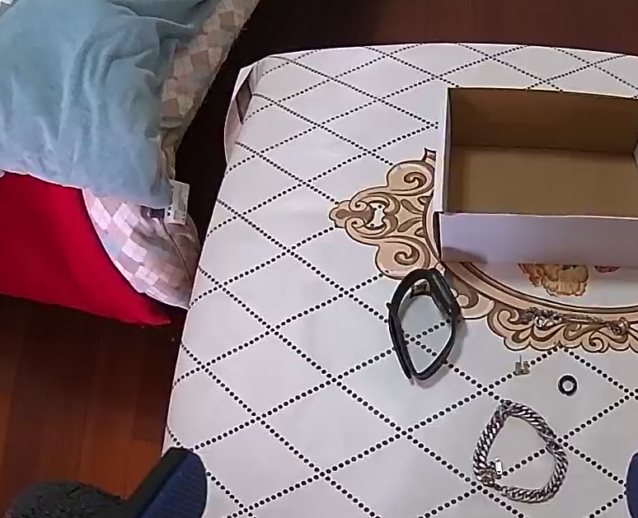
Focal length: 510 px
Quick one: the surface at [574, 257] or the surface at [432, 114], which is farther out from the camera?
Options: the surface at [574, 257] | the surface at [432, 114]
Answer: the surface at [432, 114]
Next, the distance between the surface at [432, 114] and the surface at [424, 133]. Report lengths in cm.
Answer: 2.5 centimeters
Could you work out the distance between the surface at [363, 9] and the surface at [574, 257]?
Options: 118.4 centimeters | 446.6 centimeters | 230.0 centimeters
Answer: 118.4 centimeters
